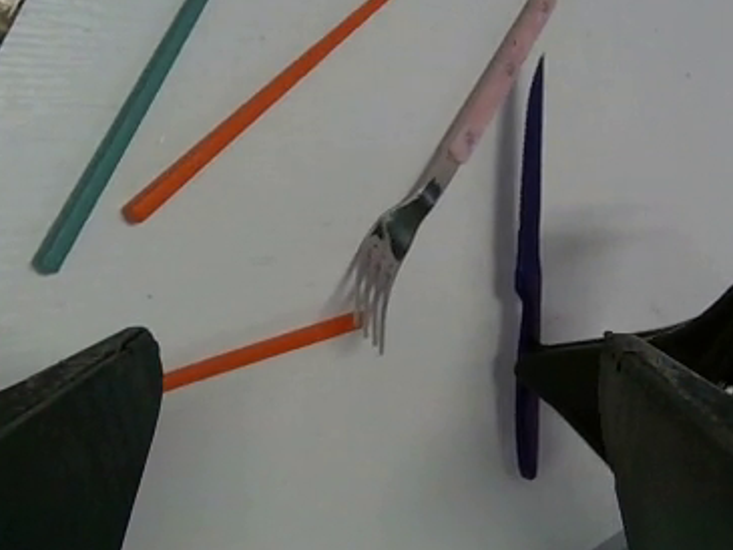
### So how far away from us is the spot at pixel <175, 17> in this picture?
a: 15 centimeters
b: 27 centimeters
b

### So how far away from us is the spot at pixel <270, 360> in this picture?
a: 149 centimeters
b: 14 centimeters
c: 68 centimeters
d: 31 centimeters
d

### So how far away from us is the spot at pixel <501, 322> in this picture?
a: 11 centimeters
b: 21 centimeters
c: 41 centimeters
c

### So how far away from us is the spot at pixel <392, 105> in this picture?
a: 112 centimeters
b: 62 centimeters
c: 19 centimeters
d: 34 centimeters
d

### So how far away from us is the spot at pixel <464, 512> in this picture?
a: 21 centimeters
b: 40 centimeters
b

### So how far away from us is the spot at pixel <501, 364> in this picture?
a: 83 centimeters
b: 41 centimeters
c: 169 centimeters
b

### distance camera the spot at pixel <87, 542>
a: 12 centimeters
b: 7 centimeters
a

